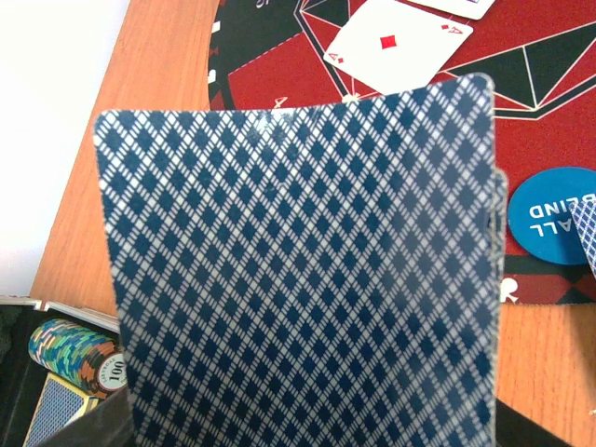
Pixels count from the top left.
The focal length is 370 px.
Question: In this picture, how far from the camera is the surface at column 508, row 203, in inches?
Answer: 7.5 inches.

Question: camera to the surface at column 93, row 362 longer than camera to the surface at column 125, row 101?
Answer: No.

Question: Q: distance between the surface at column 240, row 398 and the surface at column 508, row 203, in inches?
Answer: 7.2 inches.

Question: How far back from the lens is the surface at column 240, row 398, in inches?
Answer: 2.4 inches.

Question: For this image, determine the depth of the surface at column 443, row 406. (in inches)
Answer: 2.2 inches.

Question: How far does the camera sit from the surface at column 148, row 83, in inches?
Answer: 15.5 inches.

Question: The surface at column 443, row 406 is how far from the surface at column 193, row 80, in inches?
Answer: 14.4 inches.

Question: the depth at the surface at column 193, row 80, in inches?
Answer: 14.0 inches.

